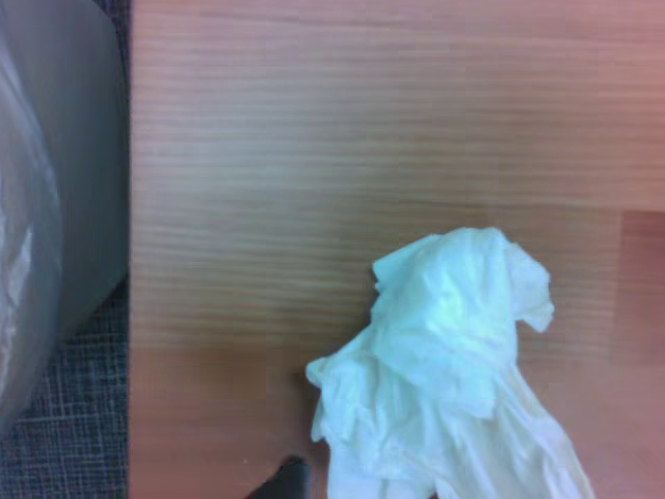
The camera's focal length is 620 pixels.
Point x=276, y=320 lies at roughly 189 millimeters from the camera.
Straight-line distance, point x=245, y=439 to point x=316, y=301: 48 millimeters.
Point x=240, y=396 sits 191 millimeters from the camera.
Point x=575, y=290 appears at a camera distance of 191 millimeters.
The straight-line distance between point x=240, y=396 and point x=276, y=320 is 26 millimeters.
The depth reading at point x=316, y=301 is 189 millimeters.
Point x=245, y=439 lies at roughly 193 millimeters from the camera.
